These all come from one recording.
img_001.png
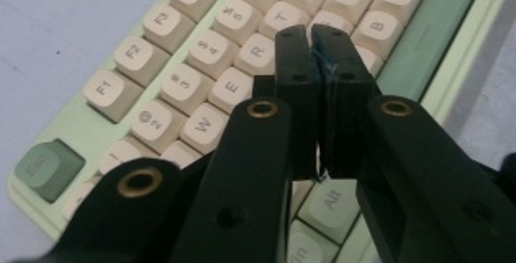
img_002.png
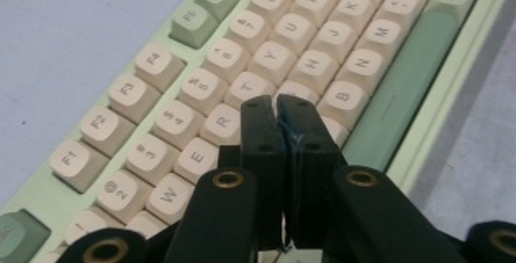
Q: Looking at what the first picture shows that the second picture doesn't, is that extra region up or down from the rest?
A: Down.
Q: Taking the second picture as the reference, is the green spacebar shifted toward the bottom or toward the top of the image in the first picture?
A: Toward the top.
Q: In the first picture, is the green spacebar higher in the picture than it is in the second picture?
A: Yes.
